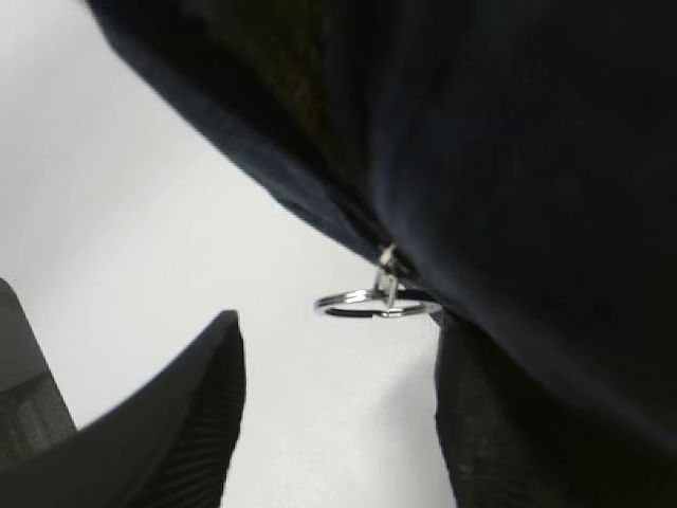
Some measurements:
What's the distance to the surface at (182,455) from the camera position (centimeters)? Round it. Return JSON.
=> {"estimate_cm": 7}
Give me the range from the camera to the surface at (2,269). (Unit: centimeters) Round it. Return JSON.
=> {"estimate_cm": 28}
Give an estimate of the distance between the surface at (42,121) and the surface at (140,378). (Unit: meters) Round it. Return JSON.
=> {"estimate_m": 0.18}
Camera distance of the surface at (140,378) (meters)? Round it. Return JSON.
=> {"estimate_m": 0.22}
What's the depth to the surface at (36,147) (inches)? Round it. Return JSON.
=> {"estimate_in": 12}
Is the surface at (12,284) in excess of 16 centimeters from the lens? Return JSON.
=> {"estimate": true}
